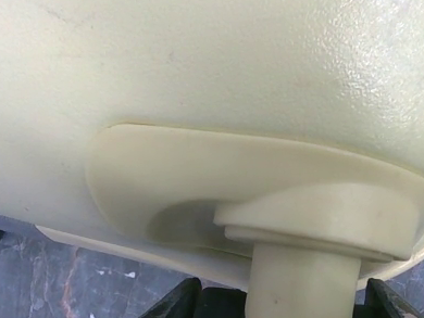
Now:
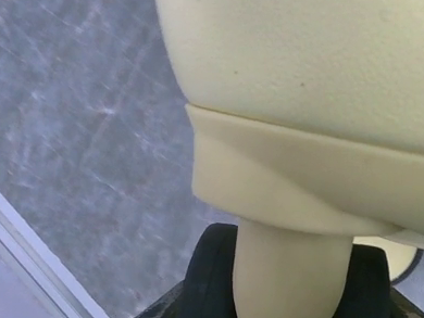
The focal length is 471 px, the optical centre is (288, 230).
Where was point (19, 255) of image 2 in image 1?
out of view
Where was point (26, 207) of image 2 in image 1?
out of view
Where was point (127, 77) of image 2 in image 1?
out of view
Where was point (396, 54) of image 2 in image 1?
out of view
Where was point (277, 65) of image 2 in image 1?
out of view
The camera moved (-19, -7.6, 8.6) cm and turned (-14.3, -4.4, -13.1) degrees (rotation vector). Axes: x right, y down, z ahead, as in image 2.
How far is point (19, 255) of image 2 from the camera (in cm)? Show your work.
In image 1: out of view, so can't triangulate
Estimated depth ≈ 35.7 cm
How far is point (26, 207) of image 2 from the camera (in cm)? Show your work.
In image 1: out of view, so can't triangulate
Estimated depth ≈ 33.6 cm
